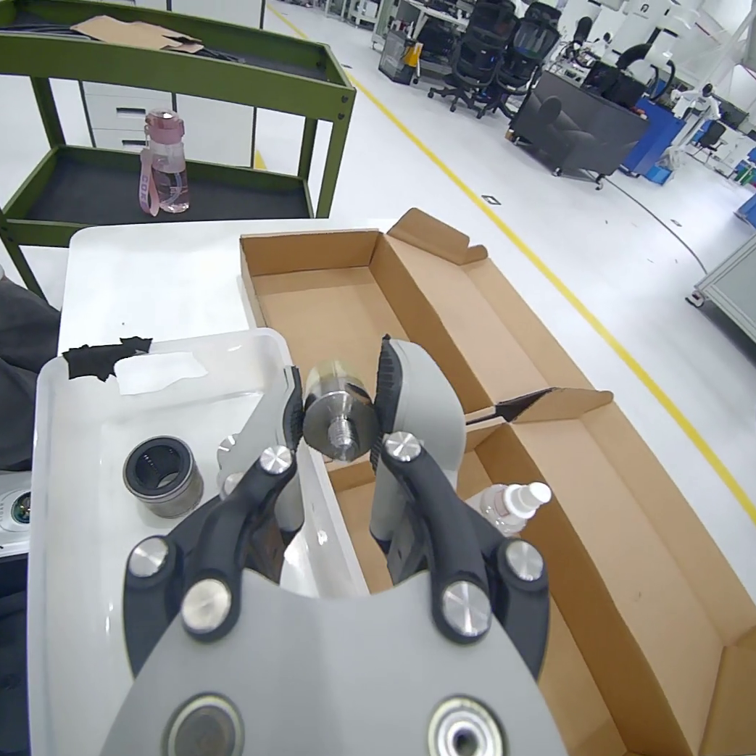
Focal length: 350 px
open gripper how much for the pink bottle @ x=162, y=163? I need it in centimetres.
Maybe 9.5 cm.
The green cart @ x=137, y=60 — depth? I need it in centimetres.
Maybe 49.3 cm.
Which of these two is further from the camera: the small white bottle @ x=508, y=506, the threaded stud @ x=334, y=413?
The small white bottle is further.
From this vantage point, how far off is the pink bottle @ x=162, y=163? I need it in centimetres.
Around 75.4 cm.
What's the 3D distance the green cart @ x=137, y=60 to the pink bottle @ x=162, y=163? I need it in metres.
Roughly 0.278 m.
